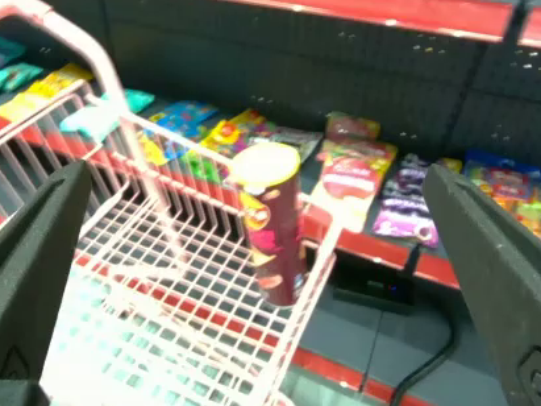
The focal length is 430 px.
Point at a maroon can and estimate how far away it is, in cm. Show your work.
Pixel: (267, 164)
Edge pixels: (245, 226), (299, 222)
Size in pixels = sqrt((299 - 245)**2 + (226 - 222)**2) = 54 px
Real size ~ 5.9 cm
Depth = focal length * real size / size in pixels = 430 * 5.9 / 54 = 47.0 cm
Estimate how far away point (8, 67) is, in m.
1.270
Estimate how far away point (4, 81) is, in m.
1.181
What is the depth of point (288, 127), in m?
1.064
